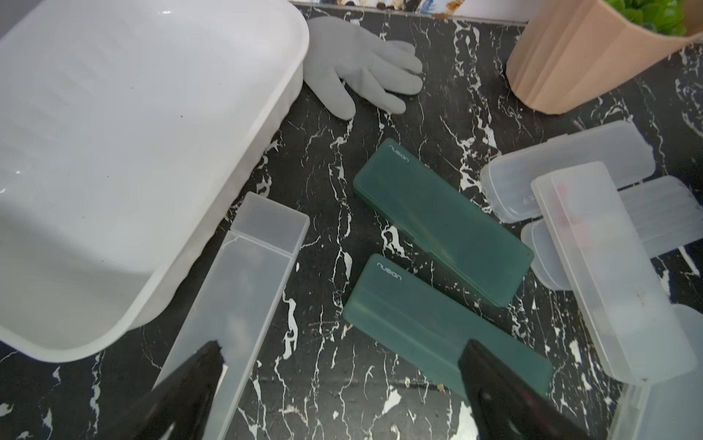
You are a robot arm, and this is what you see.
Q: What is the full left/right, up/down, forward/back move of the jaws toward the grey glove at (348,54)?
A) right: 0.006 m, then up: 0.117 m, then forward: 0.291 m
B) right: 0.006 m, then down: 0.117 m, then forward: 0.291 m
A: A
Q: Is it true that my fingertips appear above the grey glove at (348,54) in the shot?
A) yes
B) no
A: B
